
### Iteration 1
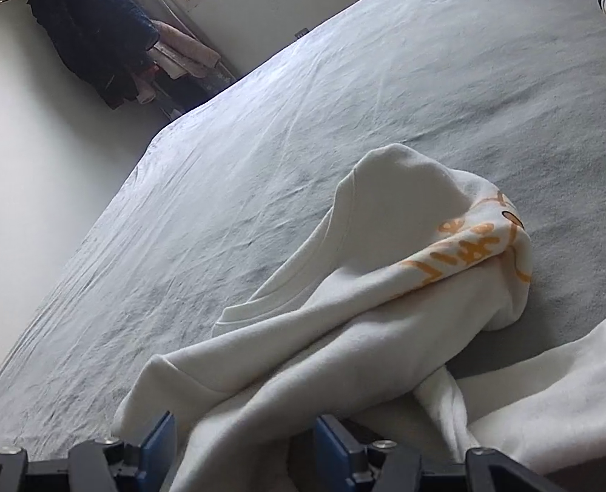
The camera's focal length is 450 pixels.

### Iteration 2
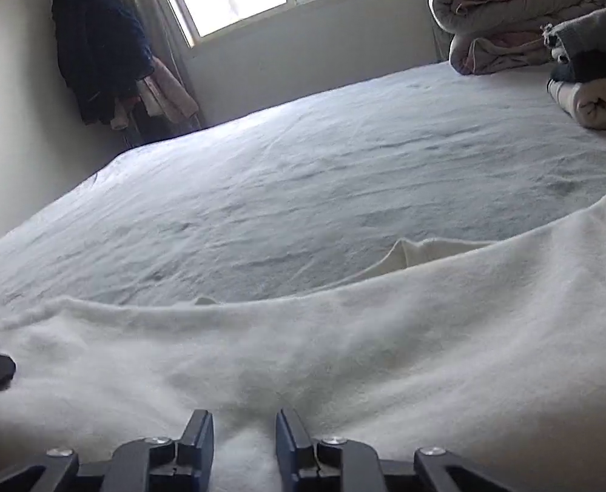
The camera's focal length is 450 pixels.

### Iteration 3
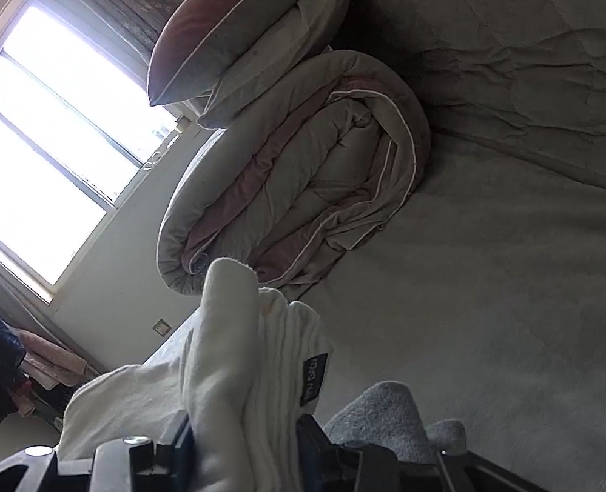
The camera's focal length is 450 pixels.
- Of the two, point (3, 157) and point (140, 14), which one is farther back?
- Point (3, 157)
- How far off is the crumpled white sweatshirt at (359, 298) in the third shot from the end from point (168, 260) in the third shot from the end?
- Roughly 20.3 inches
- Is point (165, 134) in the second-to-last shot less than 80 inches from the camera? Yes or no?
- No
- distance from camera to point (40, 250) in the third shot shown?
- Roughly 94.8 inches
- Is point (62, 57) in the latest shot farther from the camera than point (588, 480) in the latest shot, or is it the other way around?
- Point (62, 57) in the latest shot
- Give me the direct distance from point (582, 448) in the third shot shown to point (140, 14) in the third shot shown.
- Roughly 88.5 inches
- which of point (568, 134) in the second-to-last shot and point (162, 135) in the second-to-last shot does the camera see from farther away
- Point (162, 135) in the second-to-last shot
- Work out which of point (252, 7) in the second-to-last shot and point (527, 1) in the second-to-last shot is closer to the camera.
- Point (527, 1) in the second-to-last shot
